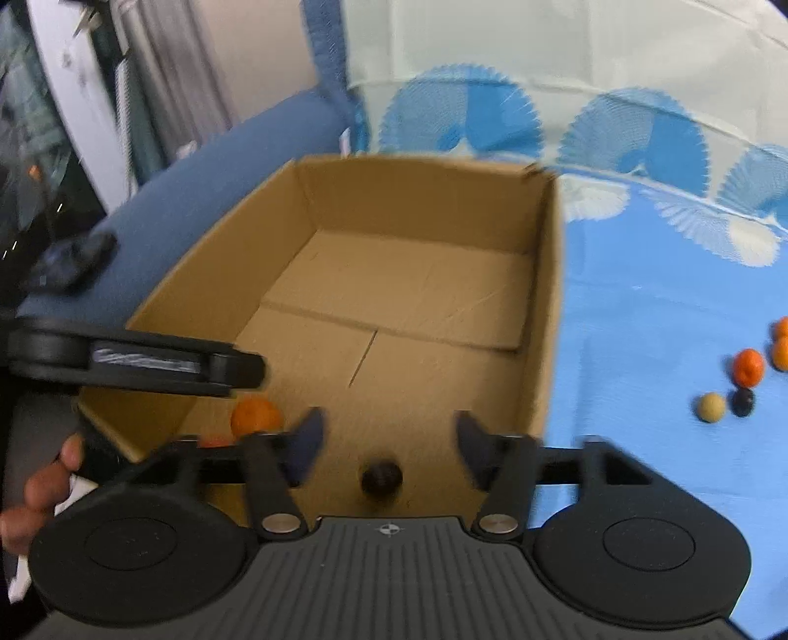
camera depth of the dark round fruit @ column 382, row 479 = 220 millimetres
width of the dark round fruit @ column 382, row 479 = 28 millimetres
